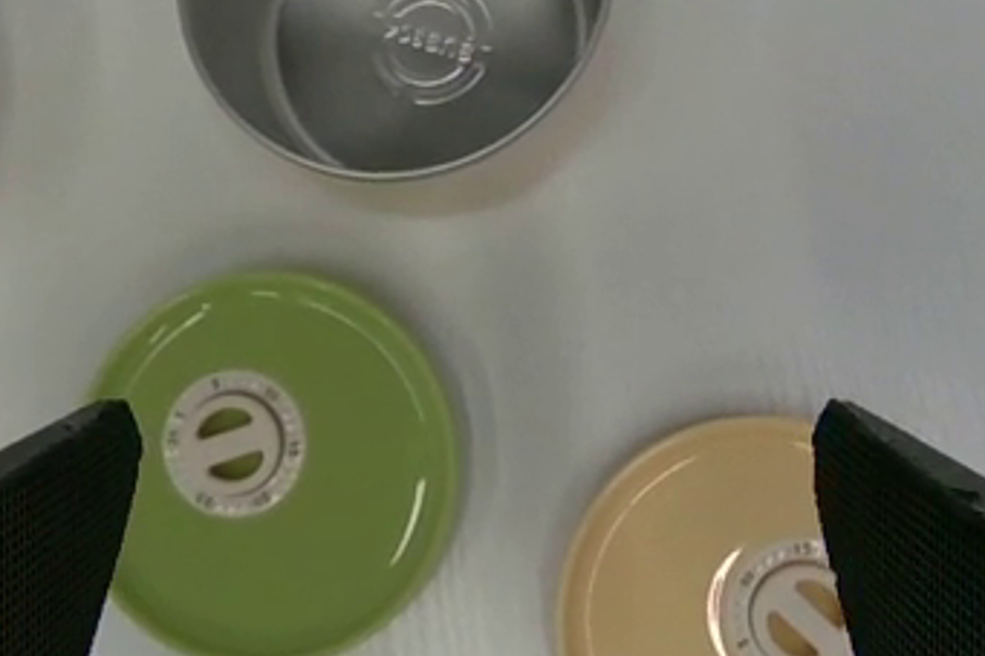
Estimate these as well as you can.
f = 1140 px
(1) If a laser pointer's dot moved from the green lid at (293, 518) to the tan lid at (703, 631) on a screen displaying this picture, would it travel right or left?
(A) left (B) right
Solution: B
(2) To carry the green lid at (293, 518) over to the tan lid at (703, 631), should the arm head toward the right side of the frame?
(A) yes (B) no
Solution: A
(3) Measuring distance in pixels from the image's bottom edge, which of the tan lid at (703, 631) or the green lid at (293, 518) is closer?
(A) the green lid (B) the tan lid
Solution: B
